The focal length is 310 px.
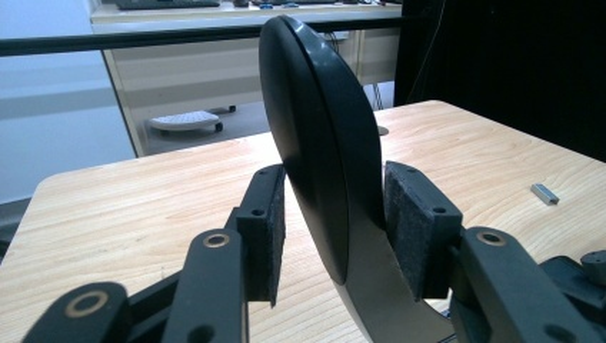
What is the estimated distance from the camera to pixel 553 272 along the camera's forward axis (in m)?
0.287

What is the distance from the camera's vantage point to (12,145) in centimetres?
113.9

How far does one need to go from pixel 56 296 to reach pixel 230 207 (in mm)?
189

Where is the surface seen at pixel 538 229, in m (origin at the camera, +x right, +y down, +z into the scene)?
(0.275, 0.068, 0.362)

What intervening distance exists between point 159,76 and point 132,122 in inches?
9.10

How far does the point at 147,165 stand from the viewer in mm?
489

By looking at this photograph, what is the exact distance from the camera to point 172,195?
16.61 inches

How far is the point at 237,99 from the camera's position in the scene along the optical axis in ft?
5.225

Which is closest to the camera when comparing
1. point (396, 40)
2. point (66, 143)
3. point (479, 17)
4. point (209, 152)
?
point (209, 152)

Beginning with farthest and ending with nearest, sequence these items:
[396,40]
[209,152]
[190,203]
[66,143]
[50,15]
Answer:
[396,40] → [66,143] → [50,15] → [209,152] → [190,203]

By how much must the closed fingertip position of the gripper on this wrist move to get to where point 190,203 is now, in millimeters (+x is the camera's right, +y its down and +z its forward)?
(-157, 35, 292)

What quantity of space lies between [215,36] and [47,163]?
2.775 feet

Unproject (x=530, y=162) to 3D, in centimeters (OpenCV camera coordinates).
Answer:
(36.4, -1.5, 49.4)

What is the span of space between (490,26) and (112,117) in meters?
1.614

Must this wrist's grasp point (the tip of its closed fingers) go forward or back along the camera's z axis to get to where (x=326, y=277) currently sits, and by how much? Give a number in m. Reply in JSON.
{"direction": "forward", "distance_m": 0.190}

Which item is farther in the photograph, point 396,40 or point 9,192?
point 396,40

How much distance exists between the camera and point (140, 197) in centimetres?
41.6

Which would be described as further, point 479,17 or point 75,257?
point 479,17

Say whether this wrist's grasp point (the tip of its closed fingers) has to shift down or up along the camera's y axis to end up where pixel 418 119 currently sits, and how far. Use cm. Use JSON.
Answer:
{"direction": "up", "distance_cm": 11.7}

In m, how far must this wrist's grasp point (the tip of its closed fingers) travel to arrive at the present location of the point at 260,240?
0.046

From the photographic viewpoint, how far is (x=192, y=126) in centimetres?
188.5

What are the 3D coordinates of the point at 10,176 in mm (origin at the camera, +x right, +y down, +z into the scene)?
(-1125, 19, 1182)

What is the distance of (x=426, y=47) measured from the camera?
1374mm

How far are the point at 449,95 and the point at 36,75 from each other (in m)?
1.718

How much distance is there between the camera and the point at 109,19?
1.118 metres

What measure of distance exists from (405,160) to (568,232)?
0.725 ft

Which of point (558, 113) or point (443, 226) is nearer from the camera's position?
point (443, 226)
